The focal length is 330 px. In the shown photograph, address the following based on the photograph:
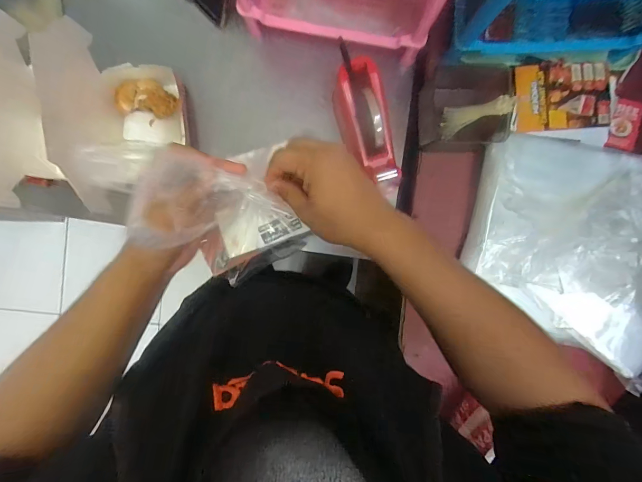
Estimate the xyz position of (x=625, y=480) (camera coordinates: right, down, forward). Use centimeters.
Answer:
(22.3, 17.5, 24.5)

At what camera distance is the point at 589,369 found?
1.788 feet

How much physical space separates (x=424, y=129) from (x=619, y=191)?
0.309 metres

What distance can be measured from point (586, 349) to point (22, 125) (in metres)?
0.952

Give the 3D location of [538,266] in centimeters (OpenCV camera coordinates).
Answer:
(32.7, 3.8, 50.2)

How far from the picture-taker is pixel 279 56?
22.65 inches

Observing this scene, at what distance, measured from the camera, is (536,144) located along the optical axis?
0.550 metres

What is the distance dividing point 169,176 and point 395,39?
0.423 metres

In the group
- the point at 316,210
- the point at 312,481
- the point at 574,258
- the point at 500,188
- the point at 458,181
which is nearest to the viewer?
the point at 312,481

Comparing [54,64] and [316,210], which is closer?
[316,210]

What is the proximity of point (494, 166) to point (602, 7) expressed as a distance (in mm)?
273

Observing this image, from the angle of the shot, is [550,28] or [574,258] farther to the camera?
[550,28]

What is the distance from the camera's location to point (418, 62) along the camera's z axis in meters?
0.580

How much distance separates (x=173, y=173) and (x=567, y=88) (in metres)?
0.594

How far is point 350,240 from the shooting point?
292mm

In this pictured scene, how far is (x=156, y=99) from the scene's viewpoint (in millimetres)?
519

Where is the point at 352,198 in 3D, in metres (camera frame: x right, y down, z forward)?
(0.026, -0.035, 0.277)

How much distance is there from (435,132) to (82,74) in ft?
1.837

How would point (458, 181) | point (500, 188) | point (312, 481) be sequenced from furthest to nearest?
point (458, 181) → point (500, 188) → point (312, 481)

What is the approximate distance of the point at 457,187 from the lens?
0.575 metres

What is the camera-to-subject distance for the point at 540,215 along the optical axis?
0.496m

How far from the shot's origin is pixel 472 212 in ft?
1.814

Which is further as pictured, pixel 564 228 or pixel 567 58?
pixel 567 58
